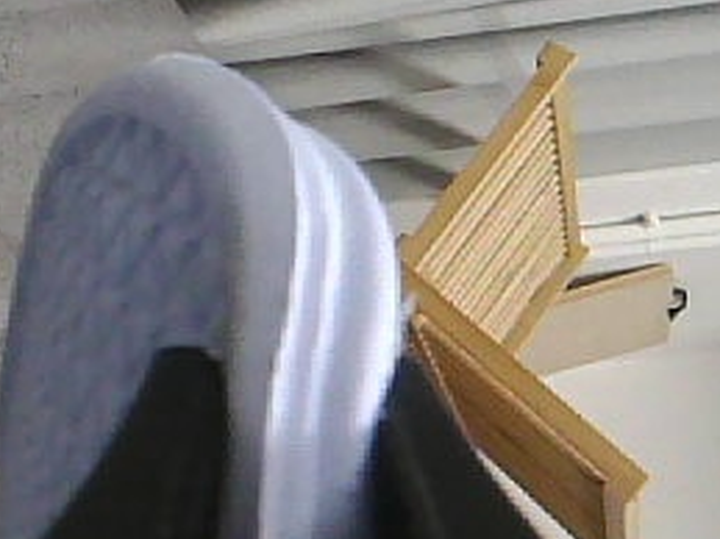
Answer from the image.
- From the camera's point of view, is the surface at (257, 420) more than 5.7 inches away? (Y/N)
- N
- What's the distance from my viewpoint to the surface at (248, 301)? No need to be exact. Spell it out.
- four inches
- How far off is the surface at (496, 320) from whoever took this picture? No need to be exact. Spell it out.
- fifty inches
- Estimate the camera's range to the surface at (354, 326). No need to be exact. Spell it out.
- four inches
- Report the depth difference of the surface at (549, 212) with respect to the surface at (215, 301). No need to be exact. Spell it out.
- forty-three inches
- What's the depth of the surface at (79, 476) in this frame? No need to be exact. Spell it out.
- six inches
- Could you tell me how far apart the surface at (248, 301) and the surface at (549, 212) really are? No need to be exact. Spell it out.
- forty-four inches
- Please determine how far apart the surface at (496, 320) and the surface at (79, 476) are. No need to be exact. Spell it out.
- forty-four inches
